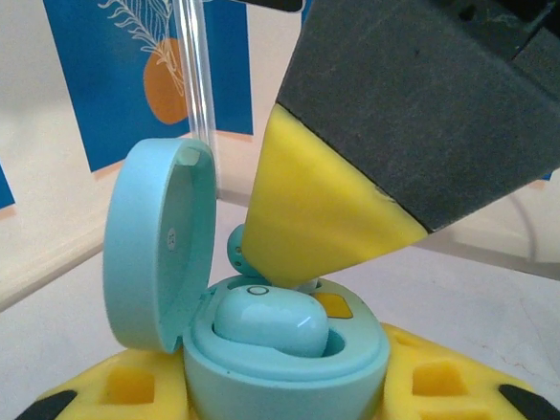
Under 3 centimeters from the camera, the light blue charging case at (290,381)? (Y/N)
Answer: N.
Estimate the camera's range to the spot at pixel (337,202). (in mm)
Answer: 68
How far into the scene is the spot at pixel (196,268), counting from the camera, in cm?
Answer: 9.3
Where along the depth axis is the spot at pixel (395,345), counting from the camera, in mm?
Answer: 73
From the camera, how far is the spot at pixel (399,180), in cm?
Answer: 6.4
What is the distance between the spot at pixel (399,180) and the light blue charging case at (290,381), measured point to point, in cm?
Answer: 3.7
